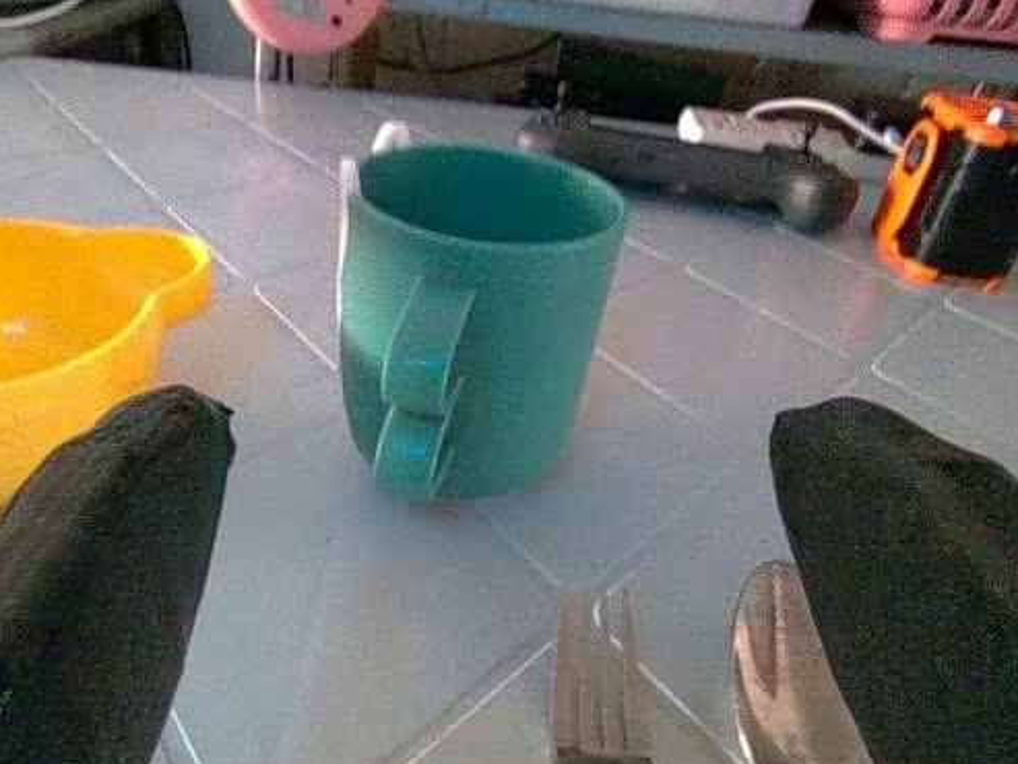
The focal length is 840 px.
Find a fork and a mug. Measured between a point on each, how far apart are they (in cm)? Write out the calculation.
Fork: at (601, 727), depth ≈ 18.4 cm
Mug: at (480, 314), depth ≈ 19.8 cm
Difference across the image ≈ 9.6 cm
Depth difference = 19.8 - 18.4 = 1.4 cm
Straight-line distance = √(difference across the image² + depth difference²) = √(9.6² + 1.4²) = 9.7 cm
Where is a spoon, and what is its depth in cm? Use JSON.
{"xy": [798, 713], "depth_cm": 18.0}
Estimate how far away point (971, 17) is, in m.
0.572
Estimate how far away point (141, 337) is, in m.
0.218
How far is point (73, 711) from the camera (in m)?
0.063
